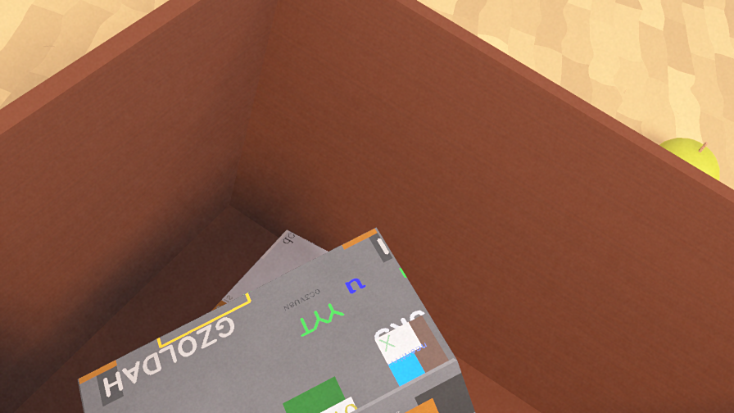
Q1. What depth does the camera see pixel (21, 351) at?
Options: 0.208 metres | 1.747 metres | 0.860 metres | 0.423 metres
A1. 0.423 metres

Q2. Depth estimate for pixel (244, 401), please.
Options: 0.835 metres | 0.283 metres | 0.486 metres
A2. 0.283 metres

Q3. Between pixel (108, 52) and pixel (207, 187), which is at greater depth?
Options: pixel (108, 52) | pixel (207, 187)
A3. pixel (207, 187)

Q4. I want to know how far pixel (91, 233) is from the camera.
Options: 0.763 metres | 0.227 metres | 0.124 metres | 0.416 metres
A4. 0.416 metres

